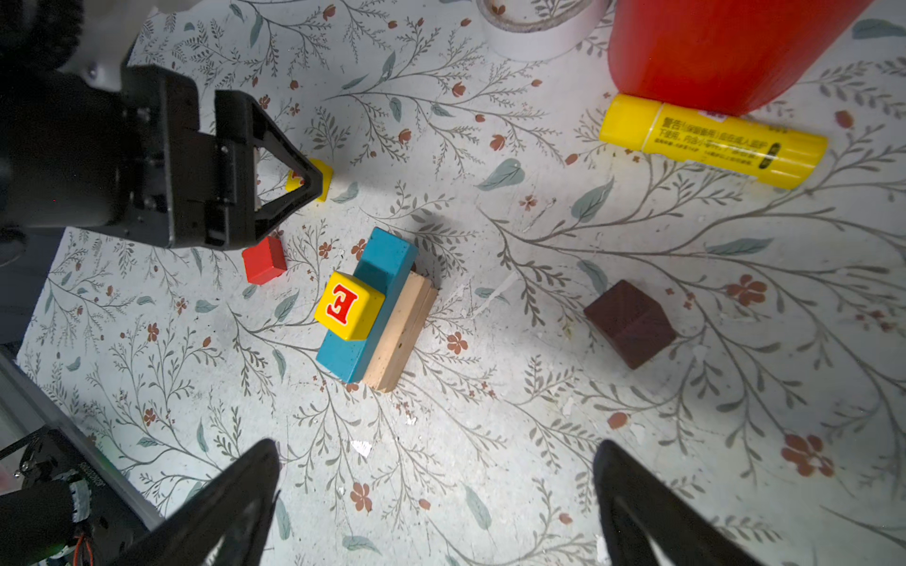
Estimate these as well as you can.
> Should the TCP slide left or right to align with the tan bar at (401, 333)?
left
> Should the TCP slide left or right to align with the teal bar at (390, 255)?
left
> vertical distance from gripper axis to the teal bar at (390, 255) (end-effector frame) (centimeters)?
1.0 cm up
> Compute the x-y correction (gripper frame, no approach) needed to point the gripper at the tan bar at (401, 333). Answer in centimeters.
2.1 cm left and 3.4 cm down
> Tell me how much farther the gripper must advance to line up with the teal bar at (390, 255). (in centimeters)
approximately 12.0 cm
